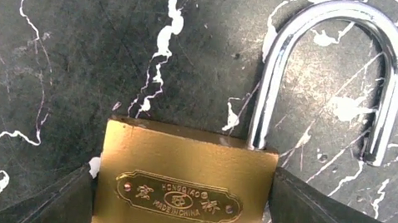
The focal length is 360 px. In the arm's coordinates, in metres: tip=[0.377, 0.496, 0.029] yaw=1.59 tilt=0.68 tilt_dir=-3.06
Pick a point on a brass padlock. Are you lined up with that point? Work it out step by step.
Brass padlock: at (182, 205)
Going straight down, the gripper lands at: (166, 171)
Offset right in the picture ≈ 0.008 m
Offset up in the picture ≈ -0.009 m
Picture right, in the arm's axes = (cos(yaw), sin(yaw)) = (cos(1.59), sin(1.59)) = (-0.019, 1.000)
Picture up, in the arm's axes = (-sin(yaw), cos(yaw)) = (-1.000, -0.019)
Move = offset right × picture right + offset up × picture up = 0.008 × (-0.019, 1.000) + (-0.009) × (-1.000, -0.019) = (0.009, 0.008) m
Goal = tip + move = (0.377, 0.496) + (0.009, 0.008) = (0.386, 0.504) m
Distance to move = √(0.009² + 0.008²) = 0.012 m
Lined up (within 0.02 m)? 0.012 < 0.02, so yes
